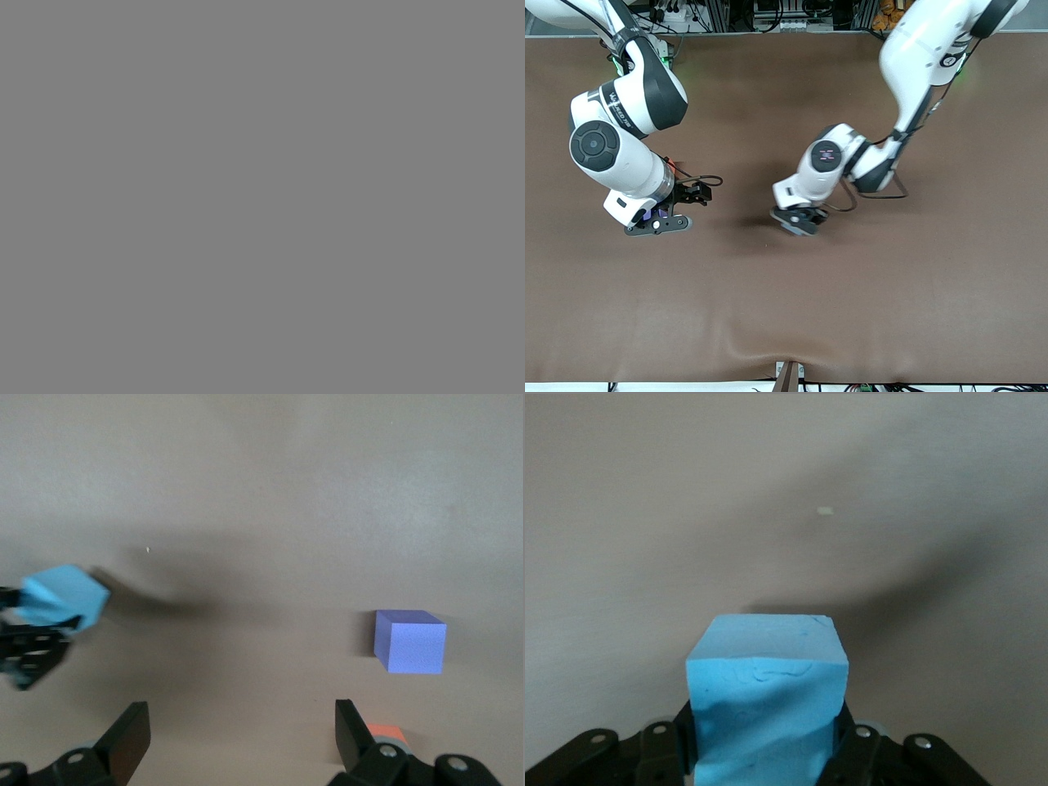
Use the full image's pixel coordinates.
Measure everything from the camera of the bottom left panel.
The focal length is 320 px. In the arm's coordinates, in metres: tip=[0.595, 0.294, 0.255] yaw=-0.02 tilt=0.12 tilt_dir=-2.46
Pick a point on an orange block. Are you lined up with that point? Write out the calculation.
Orange block: pixel (386, 730)
Spot straight below the gripper: (271, 599)
Gap right in the picture ≈ 0.158 m
Gap up in the picture ≈ -0.184 m
Picture right, in the arm's axes = (cos(yaw), sin(yaw)) = (cos(-0.02), sin(-0.02)) = (1.000, -0.020)
Picture up, in the arm's axes = (-sin(yaw), cos(yaw)) = (0.020, 1.000)
Move = gap right × picture right + gap up × picture up = 0.158 × (1.000, -0.020) + (-0.184) × (0.020, 1.000) = (0.154, -0.187) m
Goal = tip + move = (0.595, 0.294) + (0.154, -0.187) = (0.749, 0.107) m
Distance to move = √(0.154² + (-0.187)²) = 0.242 m
Lined up (within 0.02 m)? 0.242 ≥ 0.02, so no
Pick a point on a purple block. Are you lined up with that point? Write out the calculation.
Purple block: pixel (410, 640)
Spot straight below the gripper: (271, 599)
Gap right in the picture ≈ 0.159 m
Gap up in the picture ≈ -0.033 m
Picture right, in the arm's axes = (cos(yaw), sin(yaw)) = (cos(-0.02), sin(-0.02)) = (1.000, -0.020)
Picture up, in the arm's axes = (-sin(yaw), cos(yaw)) = (0.020, 1.000)
Move = gap right × picture right + gap up × picture up = 0.159 × (1.000, -0.020) + (-0.033) × (0.020, 1.000) = (0.158, -0.036) m
Goal = tip + move = (0.595, 0.294) + (0.158, -0.036) = (0.753, 0.258) m
Distance to move = √(0.158² + (-0.036)²) = 0.162 m
Lined up (within 0.02 m)? 0.162 ≥ 0.02, so no
